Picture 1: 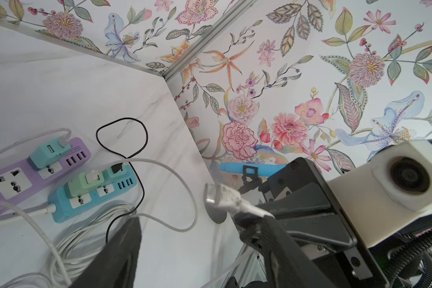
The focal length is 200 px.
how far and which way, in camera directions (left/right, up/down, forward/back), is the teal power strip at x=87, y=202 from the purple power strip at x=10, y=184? right: 2.7 in, down: 2.0 in, forward: 2.7 in
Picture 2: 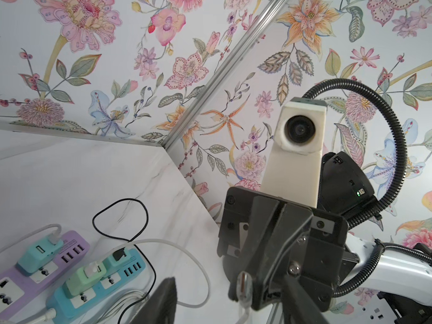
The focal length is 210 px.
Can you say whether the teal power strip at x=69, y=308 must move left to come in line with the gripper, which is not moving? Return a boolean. false
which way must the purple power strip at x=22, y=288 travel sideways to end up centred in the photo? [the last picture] right
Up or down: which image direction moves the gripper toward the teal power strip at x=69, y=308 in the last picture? down
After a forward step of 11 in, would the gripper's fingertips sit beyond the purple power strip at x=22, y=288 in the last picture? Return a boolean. true
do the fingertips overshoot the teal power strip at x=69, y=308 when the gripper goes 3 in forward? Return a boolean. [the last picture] false
